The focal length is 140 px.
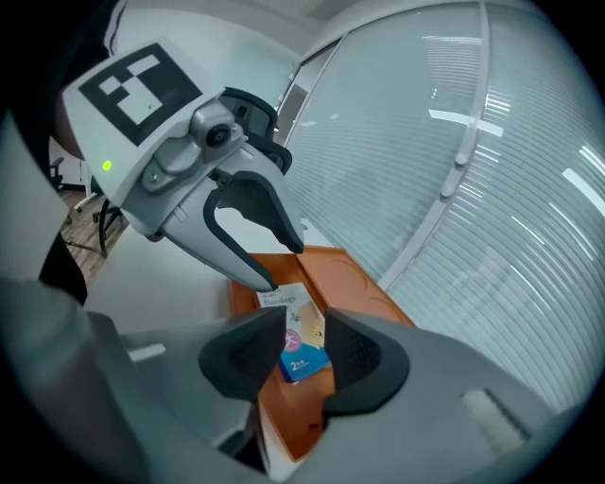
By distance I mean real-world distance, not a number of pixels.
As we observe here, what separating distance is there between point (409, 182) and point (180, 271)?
1.921ft

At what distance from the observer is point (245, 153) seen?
10.7 cm

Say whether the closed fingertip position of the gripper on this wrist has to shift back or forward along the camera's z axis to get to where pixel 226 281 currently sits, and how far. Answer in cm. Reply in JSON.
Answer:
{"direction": "forward", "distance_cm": 10.0}

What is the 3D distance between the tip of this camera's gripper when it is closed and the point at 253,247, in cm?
25.8

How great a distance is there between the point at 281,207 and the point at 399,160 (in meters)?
0.472

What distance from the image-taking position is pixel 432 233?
0.968 feet

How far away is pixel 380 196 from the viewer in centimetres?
43.3

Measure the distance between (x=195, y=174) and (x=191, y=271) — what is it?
181 mm

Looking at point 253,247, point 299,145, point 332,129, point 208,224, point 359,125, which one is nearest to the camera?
point 208,224

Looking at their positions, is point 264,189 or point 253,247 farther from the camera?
point 253,247

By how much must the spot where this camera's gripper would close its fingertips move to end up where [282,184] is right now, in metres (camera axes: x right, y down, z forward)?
(-0.013, -0.102, 0.019)

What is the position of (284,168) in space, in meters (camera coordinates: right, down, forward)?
(-0.096, -0.337, 0.650)

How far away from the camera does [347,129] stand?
54.9 cm

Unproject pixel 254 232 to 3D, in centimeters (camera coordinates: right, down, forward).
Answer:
(-14.0, -1.7, 39.4)

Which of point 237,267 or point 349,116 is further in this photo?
point 349,116

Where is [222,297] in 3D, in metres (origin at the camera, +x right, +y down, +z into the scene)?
(-0.116, 0.085, 0.180)

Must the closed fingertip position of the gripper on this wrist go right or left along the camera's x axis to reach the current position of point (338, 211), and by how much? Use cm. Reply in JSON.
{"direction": "right", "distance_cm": 15.2}

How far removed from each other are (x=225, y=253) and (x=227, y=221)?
1.102 feet

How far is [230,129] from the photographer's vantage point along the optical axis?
8.2 cm

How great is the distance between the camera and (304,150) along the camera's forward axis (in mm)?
798

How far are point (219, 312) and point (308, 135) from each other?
97.8 cm

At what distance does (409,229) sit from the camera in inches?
13.93

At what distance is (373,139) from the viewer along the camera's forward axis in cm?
44.8

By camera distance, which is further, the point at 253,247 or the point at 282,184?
the point at 253,247

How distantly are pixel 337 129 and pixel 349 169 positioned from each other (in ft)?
0.849

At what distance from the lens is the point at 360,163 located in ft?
1.628

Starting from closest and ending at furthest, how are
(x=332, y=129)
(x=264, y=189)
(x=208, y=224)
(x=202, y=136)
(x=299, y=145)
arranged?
(x=202, y=136) < (x=208, y=224) < (x=264, y=189) < (x=332, y=129) < (x=299, y=145)
